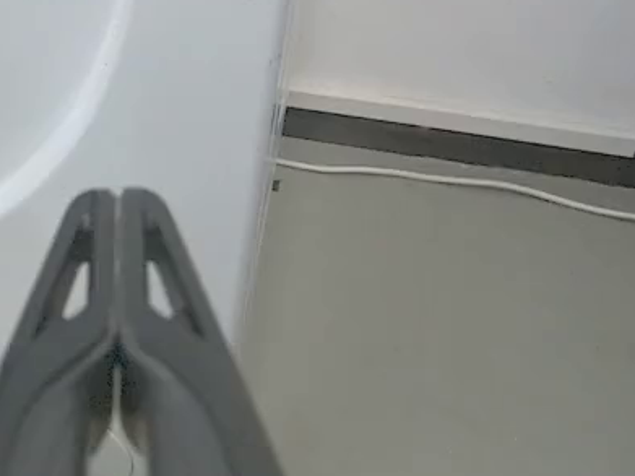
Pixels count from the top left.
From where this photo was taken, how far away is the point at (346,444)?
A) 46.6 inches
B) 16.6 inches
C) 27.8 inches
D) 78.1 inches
C

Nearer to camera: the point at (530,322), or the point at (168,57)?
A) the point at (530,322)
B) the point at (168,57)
B

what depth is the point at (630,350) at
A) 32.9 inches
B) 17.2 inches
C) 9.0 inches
A

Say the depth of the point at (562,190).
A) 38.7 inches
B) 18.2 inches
A

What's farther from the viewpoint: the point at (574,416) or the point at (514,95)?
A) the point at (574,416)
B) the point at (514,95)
B

